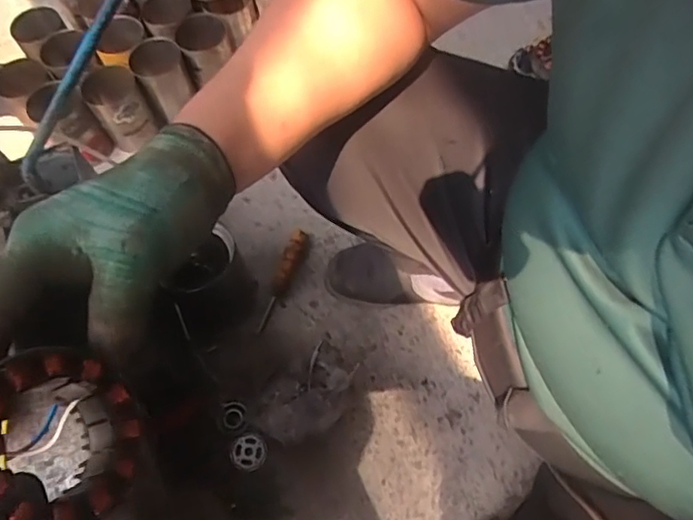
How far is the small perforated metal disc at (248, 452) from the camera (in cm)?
82.3
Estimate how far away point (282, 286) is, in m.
0.907
